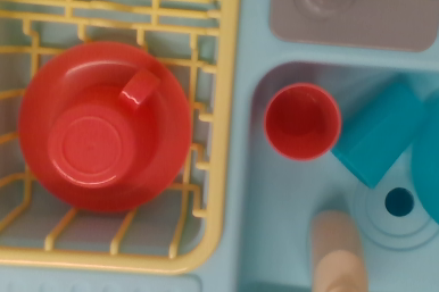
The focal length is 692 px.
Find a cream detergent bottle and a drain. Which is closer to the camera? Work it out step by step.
Cream detergent bottle: at (338, 274), depth ≈ 34.3 cm
Drain: at (398, 202), depth ≈ 43.3 cm
Depths: 34.3 < 43.3
Closer to the camera: cream detergent bottle
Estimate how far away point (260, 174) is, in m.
0.422
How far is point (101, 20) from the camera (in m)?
0.374
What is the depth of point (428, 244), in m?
0.432
